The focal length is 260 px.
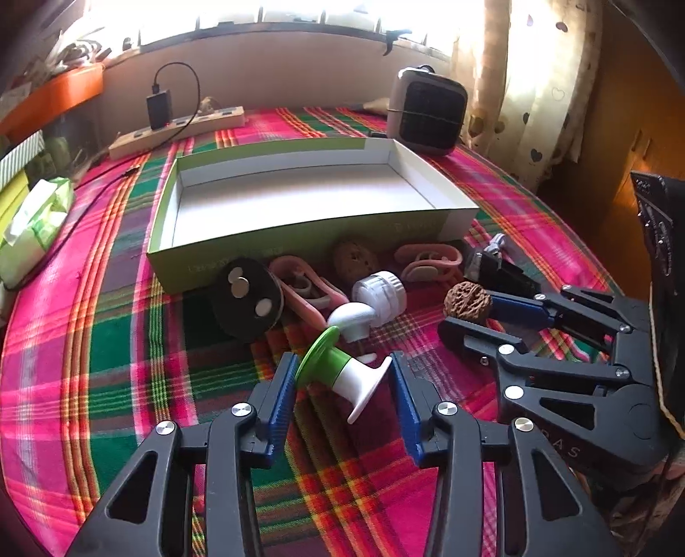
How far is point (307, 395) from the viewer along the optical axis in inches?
4.71

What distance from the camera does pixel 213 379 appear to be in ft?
0.383

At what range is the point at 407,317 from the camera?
0.157 m

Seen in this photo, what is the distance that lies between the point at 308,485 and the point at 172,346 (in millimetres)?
101

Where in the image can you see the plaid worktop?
(107, 351)

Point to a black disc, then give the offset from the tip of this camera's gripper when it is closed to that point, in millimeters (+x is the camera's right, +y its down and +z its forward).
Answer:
(248, 296), offset (-47, -32, -1)

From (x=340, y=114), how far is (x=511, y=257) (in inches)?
17.80

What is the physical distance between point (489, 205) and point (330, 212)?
0.681 feet

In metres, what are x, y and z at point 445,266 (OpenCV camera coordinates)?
(0.069, -0.017, 0.167)

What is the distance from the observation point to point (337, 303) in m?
0.138

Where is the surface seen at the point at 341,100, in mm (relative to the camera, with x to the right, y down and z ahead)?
(-3, -455, 510)

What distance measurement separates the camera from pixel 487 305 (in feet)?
0.443

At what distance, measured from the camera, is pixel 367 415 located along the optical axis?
11.7 centimetres

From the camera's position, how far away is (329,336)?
10.6 cm

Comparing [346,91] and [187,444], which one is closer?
[187,444]

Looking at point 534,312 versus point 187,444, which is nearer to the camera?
point 187,444

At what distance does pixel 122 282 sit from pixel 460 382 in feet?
0.761

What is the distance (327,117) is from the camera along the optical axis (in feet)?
1.432

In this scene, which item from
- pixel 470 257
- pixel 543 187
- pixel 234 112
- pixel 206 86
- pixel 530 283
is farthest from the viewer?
pixel 543 187
